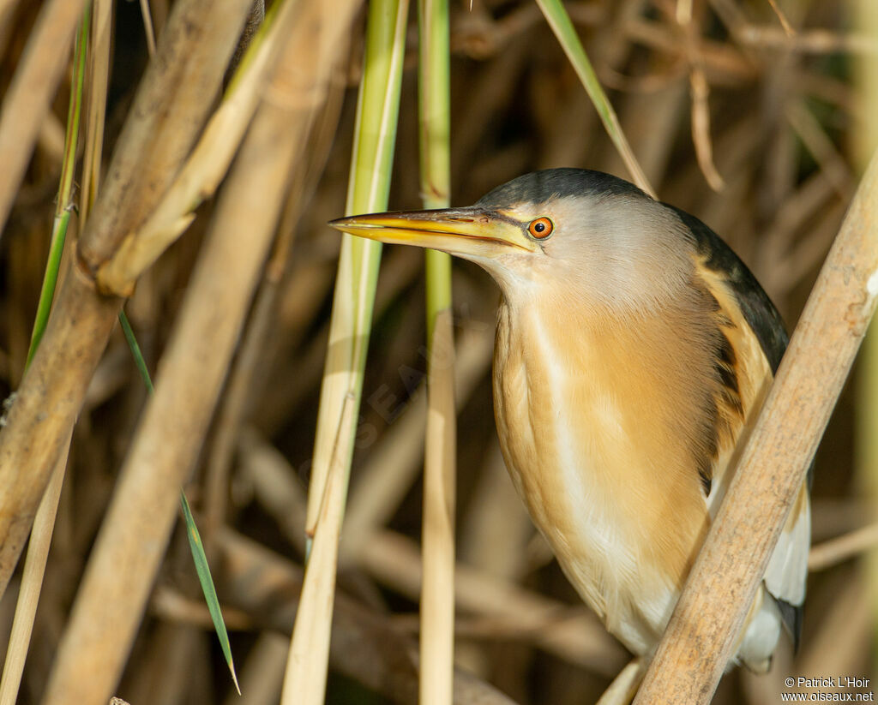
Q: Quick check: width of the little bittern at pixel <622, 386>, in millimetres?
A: About 95mm, judging by the image.
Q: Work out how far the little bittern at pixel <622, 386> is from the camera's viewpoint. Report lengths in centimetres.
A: 41.2cm or so.
